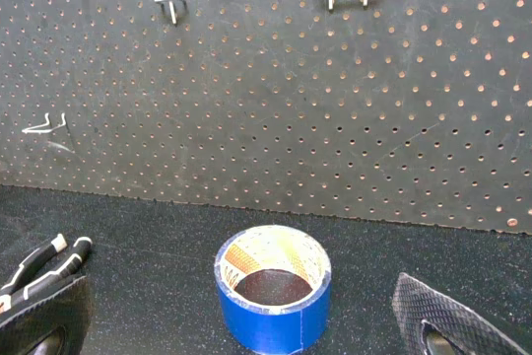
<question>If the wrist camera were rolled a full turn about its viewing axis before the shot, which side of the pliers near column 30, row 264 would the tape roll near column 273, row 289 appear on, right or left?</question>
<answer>Right</answer>
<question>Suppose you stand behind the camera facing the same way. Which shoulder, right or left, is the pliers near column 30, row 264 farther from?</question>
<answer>Right</answer>
